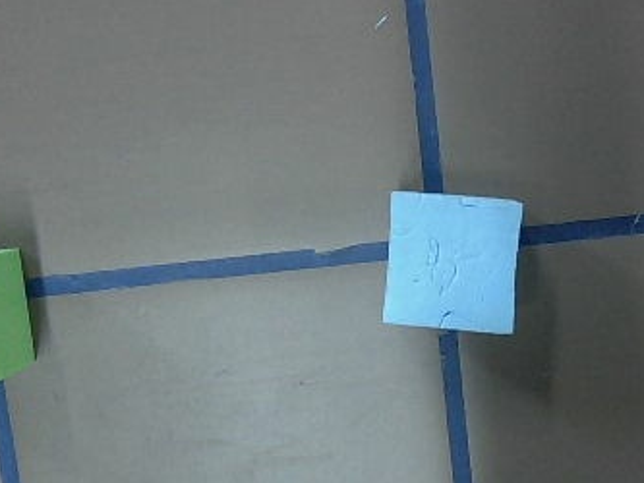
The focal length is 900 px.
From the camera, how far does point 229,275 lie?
1.518 feet

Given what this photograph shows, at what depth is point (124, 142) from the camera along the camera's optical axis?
1.517 feet

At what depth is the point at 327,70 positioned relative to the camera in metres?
0.45

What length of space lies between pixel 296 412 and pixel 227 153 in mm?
137

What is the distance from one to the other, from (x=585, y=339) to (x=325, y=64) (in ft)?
0.62

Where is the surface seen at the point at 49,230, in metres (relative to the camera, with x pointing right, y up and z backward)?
(-0.137, 0.005, -0.471)

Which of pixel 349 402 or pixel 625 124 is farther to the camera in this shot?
pixel 349 402

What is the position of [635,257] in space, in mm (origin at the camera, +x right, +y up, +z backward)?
(157, -8, -437)

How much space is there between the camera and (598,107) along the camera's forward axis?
1.420 ft

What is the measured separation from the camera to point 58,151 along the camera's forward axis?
0.47 m

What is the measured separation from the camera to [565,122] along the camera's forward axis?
1.428 ft

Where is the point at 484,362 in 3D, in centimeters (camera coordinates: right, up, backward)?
(8.3, -6.2, -45.1)

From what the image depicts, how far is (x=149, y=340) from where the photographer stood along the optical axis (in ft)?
1.54

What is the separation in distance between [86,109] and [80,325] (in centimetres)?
11.0

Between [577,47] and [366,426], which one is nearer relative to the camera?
[577,47]

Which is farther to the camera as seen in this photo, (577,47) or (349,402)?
(349,402)

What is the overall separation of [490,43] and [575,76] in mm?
45

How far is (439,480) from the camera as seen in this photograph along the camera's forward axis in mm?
459

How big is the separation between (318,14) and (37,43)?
13.9 cm

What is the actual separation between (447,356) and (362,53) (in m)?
0.16

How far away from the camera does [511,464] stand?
0.45 meters
